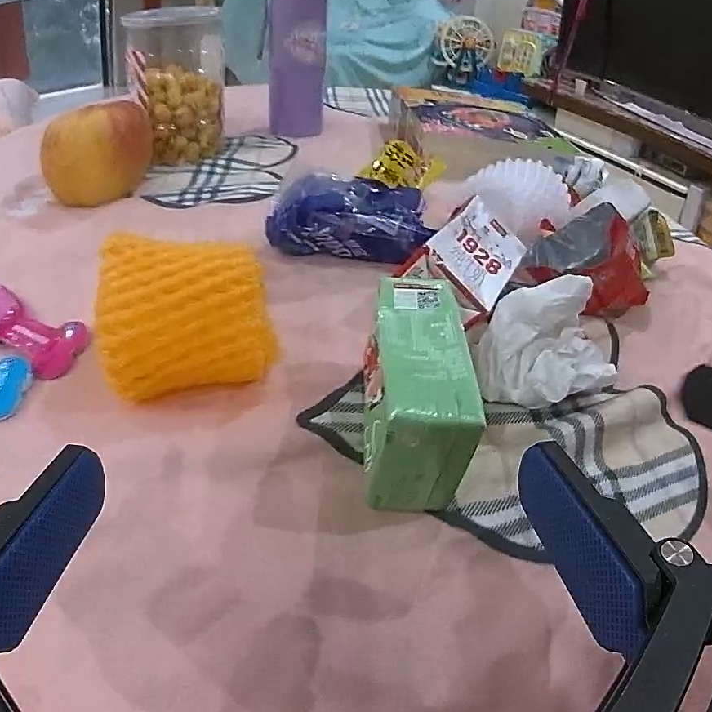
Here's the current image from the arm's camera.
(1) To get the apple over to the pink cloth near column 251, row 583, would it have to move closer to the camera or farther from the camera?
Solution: Closer.
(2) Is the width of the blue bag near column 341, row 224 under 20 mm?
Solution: No.
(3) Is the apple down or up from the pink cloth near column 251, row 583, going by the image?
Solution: Up.
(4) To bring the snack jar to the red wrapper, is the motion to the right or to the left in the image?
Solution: Right.
